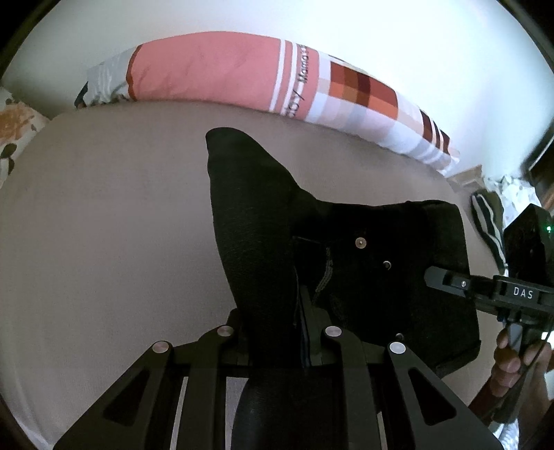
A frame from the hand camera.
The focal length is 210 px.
**Find the difference in distance from the camera, the point at 175,152 versus the beige bed at 104,225. (in metres) Reply in plain English.**
Taking the beige bed at 104,225 as the reference, the point at 175,152 is farther away by 0.080 meters.

**What's the depth of the point at 402,87 in this frame? (in metres) Reply in plain English.**
The camera is separated from the point at 402,87 by 0.376 meters.

**The point at 211,371 vs the point at 334,331: is the first one farther from the camera? Answer yes or no.**
no

**Range to the point at 318,190? (in metres) Reply in plain English.**
From where the picture was taken, the point at 318,190 is about 0.291 meters away.

**Between the point at 185,163 and the point at 322,378, which is nearer the lens? Reply in plain English.**
Comparing the point at 322,378 and the point at 185,163, the smaller distance from the camera belongs to the point at 322,378.

**For the log: distance between the beige bed at 104,225 and the point at 402,87? (in metres) Reply in plain English.**
In the real scene, the beige bed at 104,225 and the point at 402,87 are separated by 0.661 meters, point to point.

